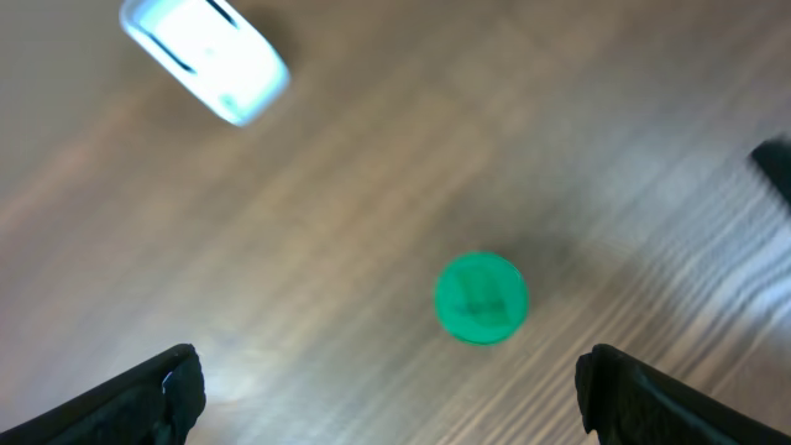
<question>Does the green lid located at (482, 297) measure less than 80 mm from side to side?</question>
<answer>Yes.</answer>
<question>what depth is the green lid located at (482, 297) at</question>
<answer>24.6 cm.</answer>
